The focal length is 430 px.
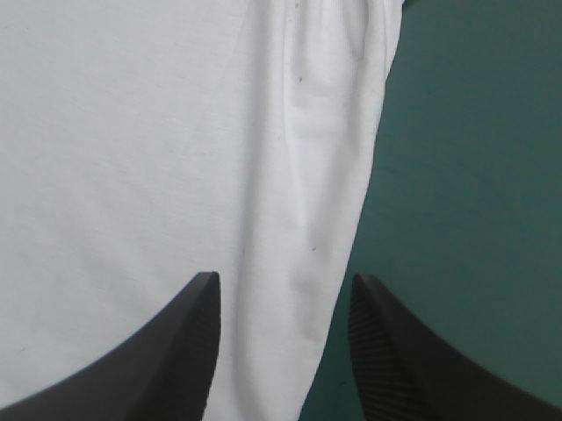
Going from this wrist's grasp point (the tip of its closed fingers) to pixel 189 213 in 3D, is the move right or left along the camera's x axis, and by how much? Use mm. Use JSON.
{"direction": "left", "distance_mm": 57}

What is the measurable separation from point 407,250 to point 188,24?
0.657 feet

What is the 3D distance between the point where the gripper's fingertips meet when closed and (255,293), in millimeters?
132

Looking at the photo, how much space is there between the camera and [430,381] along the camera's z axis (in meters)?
0.071

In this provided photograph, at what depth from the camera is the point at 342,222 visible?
9.71 inches

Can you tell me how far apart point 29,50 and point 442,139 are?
0.903 feet

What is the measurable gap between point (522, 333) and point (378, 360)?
19.0 cm

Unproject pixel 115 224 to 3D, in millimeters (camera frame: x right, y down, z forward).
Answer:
(-102, 22, 269)

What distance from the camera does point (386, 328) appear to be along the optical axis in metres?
0.089

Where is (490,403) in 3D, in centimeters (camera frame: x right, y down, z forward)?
(3.1, 3.1, 6.4)

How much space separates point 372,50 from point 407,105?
4.1 cm

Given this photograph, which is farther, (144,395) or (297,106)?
(297,106)

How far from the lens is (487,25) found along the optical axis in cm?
27.3

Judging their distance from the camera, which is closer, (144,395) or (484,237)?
(144,395)

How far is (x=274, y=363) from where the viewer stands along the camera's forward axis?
9.46 inches

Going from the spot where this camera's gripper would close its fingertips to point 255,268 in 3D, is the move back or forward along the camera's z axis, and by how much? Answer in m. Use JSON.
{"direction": "forward", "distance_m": 0.131}

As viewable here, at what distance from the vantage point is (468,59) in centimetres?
27.0

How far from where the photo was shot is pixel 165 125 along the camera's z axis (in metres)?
0.277

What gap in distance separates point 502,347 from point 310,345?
0.347 ft

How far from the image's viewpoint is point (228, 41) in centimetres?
28.3

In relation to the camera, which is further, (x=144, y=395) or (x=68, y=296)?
(x=68, y=296)

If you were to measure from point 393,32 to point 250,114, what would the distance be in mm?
104

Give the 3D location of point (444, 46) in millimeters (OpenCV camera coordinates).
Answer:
(103, -90, 273)

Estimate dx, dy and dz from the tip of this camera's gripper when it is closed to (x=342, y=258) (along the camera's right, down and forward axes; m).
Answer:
(0.034, 0.007, 0.124)

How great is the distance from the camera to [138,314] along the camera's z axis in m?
0.257
